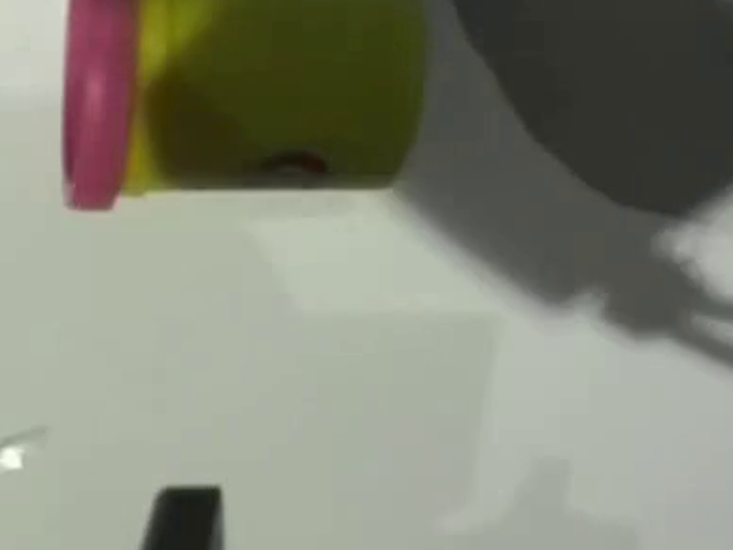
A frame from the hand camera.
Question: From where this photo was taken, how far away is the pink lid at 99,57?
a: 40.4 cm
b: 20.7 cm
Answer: b: 20.7 cm

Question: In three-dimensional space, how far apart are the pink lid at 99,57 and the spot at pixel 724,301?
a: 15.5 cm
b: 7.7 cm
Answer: a: 15.5 cm

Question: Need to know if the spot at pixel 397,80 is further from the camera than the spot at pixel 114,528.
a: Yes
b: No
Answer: b: No

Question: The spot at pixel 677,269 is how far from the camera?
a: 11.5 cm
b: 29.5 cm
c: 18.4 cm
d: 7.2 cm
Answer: b: 29.5 cm

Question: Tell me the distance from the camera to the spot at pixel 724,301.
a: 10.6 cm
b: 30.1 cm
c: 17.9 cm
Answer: b: 30.1 cm

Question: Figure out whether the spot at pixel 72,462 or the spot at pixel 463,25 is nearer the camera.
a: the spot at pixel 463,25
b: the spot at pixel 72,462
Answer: a: the spot at pixel 463,25

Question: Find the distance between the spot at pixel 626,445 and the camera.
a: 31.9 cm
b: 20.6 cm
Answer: a: 31.9 cm

